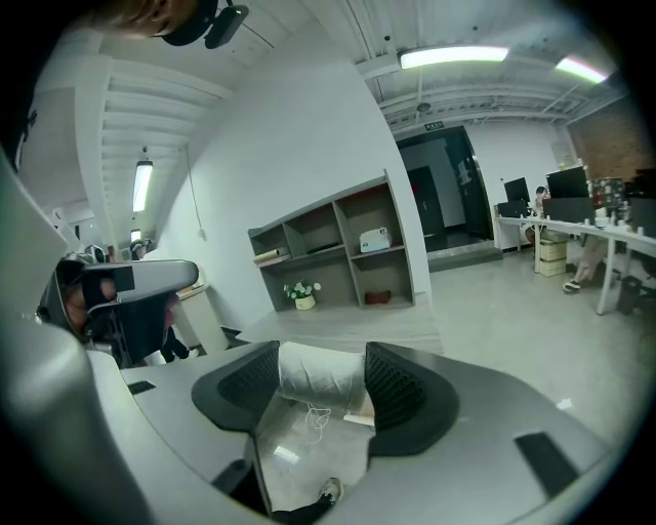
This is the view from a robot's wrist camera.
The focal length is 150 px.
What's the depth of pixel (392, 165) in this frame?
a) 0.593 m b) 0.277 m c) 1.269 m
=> a) 0.593 m
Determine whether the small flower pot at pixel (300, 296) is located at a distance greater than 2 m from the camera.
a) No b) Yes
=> a) No
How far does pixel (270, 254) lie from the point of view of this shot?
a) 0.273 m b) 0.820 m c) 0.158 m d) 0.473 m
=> b) 0.820 m
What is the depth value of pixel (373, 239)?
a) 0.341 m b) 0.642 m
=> b) 0.642 m
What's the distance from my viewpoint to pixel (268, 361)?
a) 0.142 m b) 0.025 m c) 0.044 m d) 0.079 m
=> d) 0.079 m
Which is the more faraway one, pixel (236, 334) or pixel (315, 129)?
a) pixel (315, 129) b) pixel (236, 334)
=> b) pixel (236, 334)
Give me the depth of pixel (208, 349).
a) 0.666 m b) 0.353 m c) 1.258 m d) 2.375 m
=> c) 1.258 m
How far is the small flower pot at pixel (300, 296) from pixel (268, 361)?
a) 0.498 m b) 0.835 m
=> b) 0.835 m
